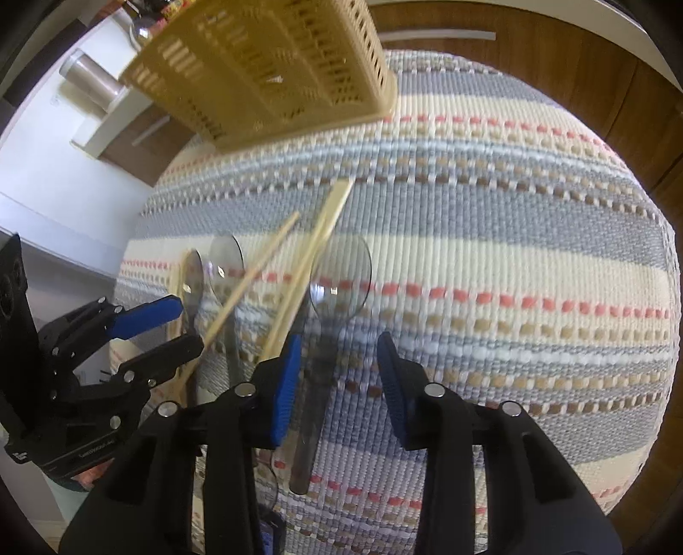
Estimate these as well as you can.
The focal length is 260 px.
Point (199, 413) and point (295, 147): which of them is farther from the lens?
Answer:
Point (295, 147).
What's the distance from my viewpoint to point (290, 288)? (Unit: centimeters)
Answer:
16.0 centimeters.
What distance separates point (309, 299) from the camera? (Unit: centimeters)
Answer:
15.7 centimeters.
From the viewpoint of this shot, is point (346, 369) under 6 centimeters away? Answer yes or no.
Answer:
No.
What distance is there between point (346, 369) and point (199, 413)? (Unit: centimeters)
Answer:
8.6 centimeters.
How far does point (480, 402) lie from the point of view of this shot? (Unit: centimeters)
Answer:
11.0 centimeters.
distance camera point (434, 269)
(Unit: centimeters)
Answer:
13.5 centimeters.
